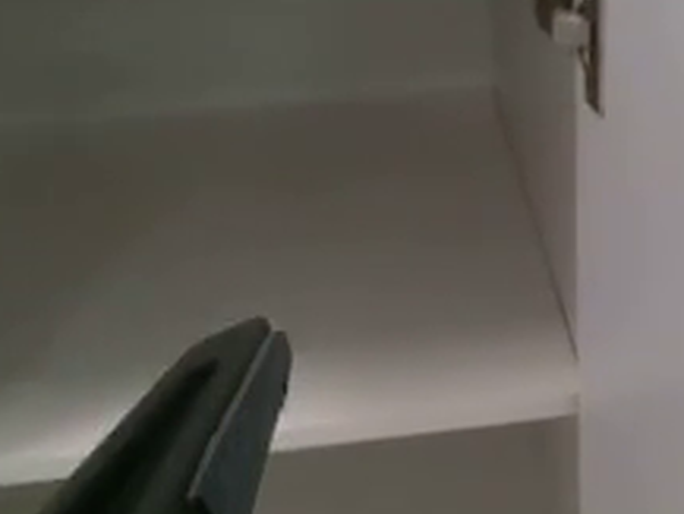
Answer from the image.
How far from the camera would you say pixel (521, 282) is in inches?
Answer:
27.7 inches
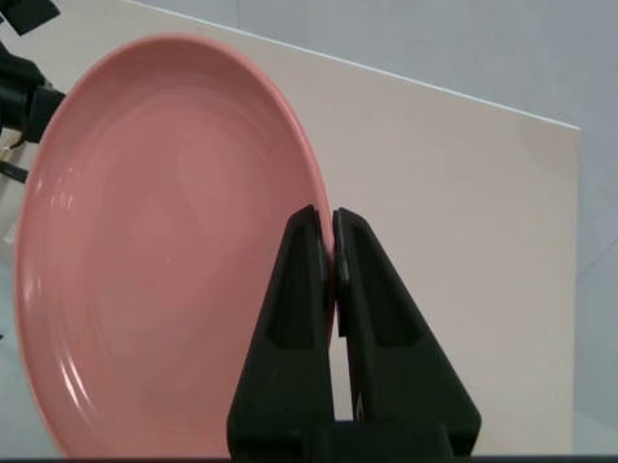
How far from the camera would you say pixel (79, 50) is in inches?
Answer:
27.3 inches
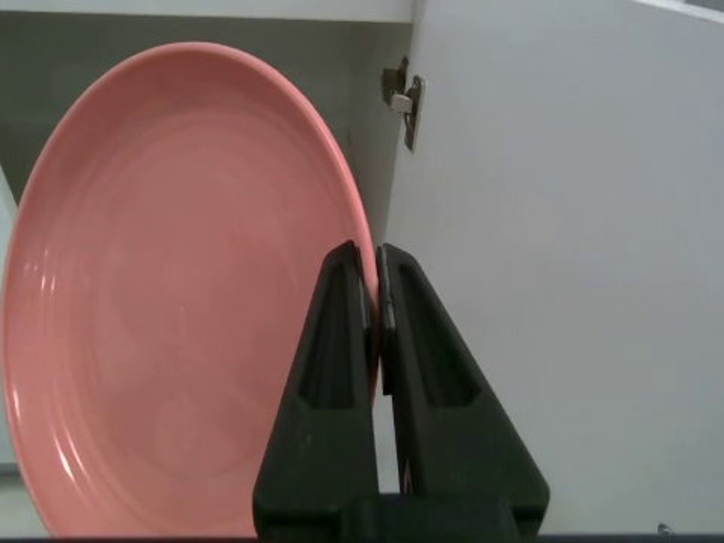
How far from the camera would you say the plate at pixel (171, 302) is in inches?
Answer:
6.7 inches
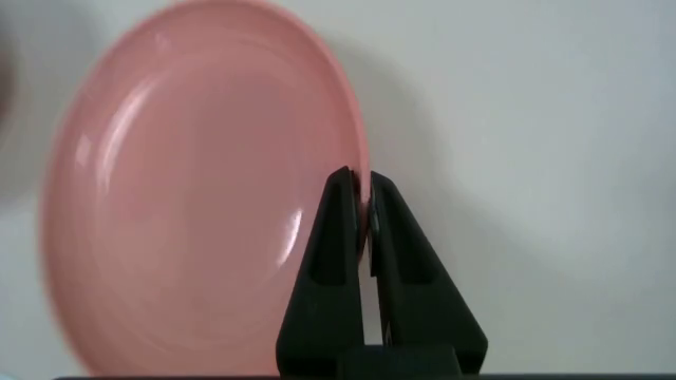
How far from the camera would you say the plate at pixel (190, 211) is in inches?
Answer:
7.0 inches
